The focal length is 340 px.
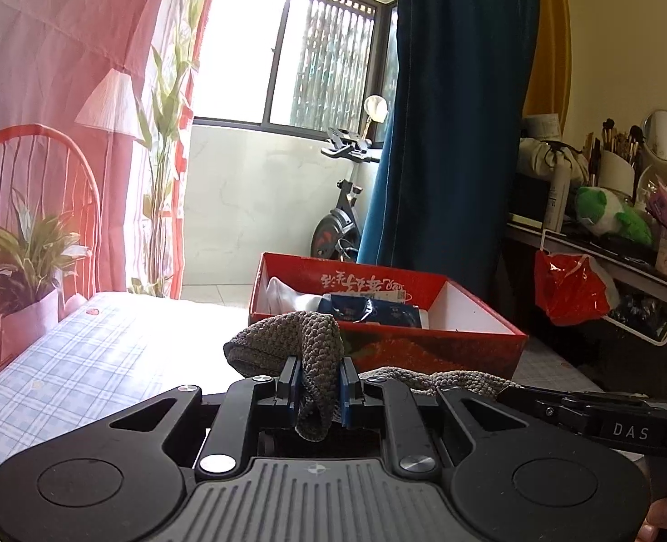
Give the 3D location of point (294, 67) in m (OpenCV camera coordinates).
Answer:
(-0.251, -1.411, 2.042)

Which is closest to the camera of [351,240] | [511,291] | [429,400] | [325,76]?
[429,400]

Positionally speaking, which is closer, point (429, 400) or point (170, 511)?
point (170, 511)

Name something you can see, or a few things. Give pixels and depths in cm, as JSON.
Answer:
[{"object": "strawberry box", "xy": [414, 339], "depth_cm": 31.3}]

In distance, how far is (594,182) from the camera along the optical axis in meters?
0.766

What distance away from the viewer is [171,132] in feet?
2.619

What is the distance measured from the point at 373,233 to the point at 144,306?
46.0 cm

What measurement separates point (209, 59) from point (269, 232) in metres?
1.239

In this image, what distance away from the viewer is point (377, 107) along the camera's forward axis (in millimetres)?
2159

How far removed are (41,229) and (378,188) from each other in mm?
600

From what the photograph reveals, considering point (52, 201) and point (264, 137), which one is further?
point (264, 137)

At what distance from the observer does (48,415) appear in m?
0.235

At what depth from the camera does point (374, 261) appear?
2.255 ft

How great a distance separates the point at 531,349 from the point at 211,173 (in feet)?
6.198

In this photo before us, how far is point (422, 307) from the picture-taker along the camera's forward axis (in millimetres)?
555

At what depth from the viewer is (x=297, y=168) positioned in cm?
213.4

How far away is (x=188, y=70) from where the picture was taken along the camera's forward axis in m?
0.797

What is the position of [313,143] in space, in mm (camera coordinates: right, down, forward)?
(-123, -846, 2138)
